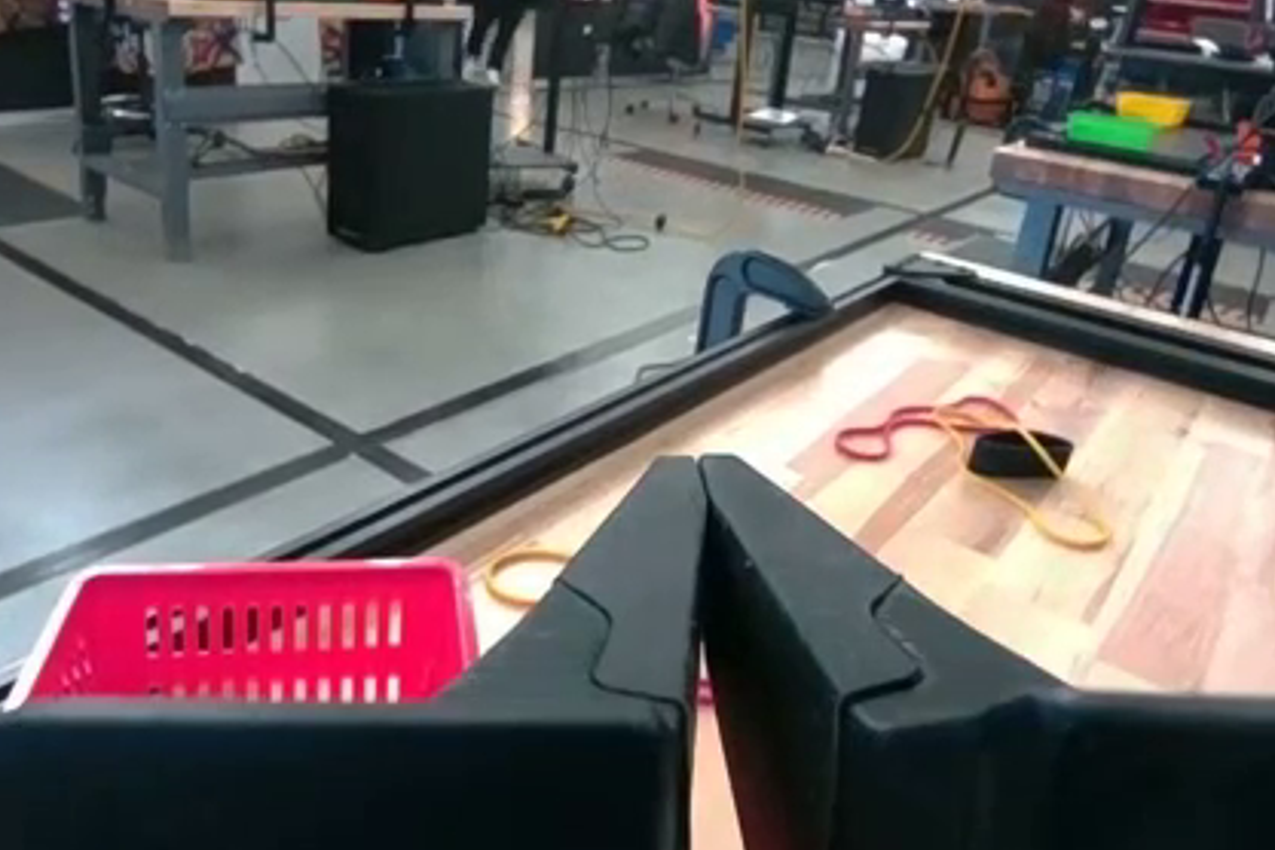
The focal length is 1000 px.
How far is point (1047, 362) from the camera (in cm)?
69.8
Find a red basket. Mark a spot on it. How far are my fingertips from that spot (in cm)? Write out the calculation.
Where the fingertips would meet: pixel (706, 507), depth ≈ 11.0 cm
Red basket: pixel (298, 631), depth ≈ 29.3 cm
Forward = object depth − fingertip depth = 29.3 − 11.0 = 18.3 cm
Right of the fingertips ≈ -10.4 cm
Down from the fingertips ≈ 6.9 cm
Distance = √(forward² + right² + down²) = √(18.3² + (-10.4)² + 6.9²) = 22.2 cm
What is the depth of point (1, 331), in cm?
267.2
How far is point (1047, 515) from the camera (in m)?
0.493
